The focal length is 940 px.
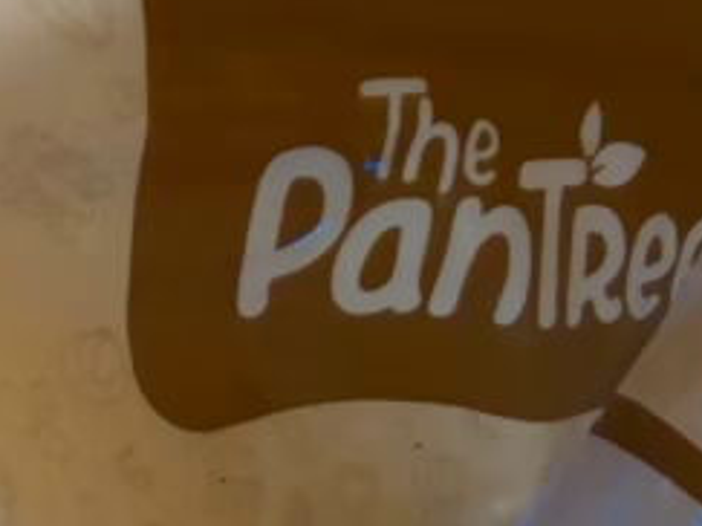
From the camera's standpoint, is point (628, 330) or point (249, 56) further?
point (628, 330)

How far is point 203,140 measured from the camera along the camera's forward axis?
68mm

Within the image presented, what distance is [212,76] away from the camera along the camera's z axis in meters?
0.07

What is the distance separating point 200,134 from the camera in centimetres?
6.8

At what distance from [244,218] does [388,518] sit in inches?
1.05

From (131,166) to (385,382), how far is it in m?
0.03

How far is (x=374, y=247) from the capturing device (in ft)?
0.24

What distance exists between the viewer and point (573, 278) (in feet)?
0.28

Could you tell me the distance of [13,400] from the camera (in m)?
0.06

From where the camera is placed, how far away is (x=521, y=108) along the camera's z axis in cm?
8.2

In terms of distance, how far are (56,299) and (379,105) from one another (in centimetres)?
2.9

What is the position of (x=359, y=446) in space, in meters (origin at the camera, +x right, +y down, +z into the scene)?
(0.001, 0.015, 0.075)

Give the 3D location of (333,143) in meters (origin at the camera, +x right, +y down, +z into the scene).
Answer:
(-0.002, -0.009, 0.073)

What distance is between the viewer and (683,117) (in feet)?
0.31

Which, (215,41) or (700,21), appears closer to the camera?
(215,41)

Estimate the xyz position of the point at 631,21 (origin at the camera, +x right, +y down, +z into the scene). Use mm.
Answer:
(24, -21, 89)

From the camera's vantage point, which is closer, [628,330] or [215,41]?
[215,41]

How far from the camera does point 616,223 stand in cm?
9.0

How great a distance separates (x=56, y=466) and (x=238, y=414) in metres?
0.01

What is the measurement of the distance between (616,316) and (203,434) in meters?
0.04

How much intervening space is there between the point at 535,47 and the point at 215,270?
1.33 inches
